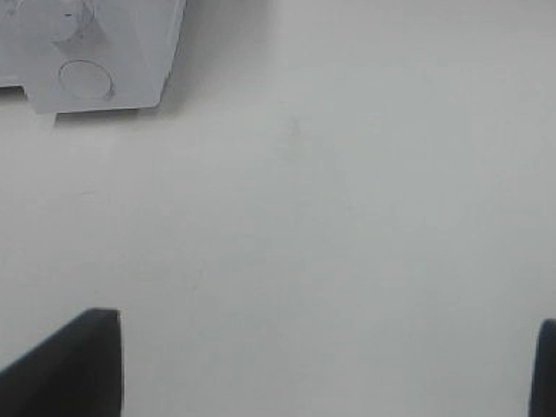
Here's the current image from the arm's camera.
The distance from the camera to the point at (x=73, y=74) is 20.4 inches.
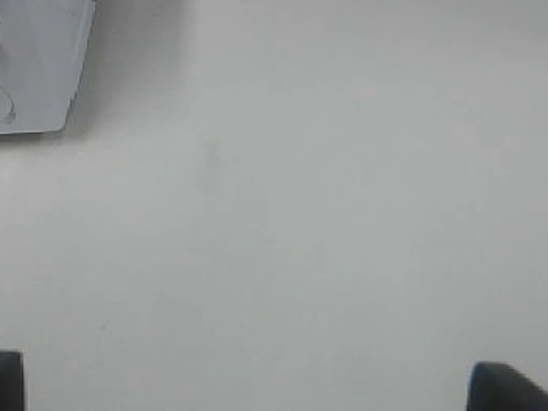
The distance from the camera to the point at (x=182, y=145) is 21.2 inches.
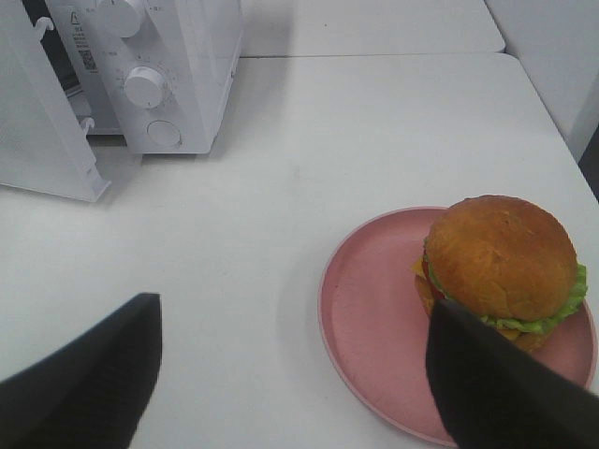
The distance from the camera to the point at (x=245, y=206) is 19.6 inches.
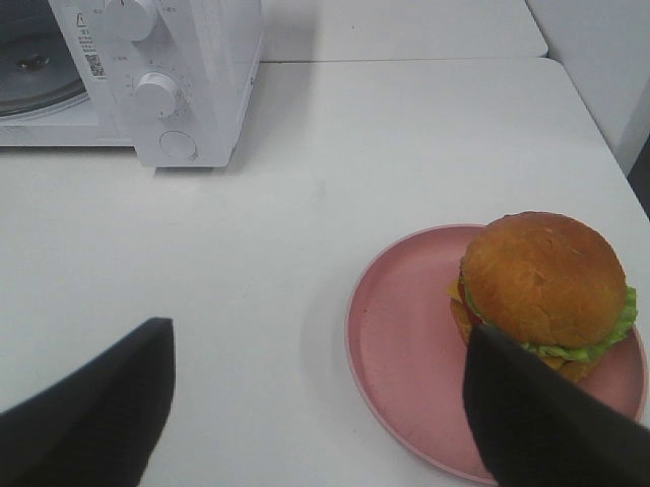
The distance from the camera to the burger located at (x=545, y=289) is 12.0 inches.
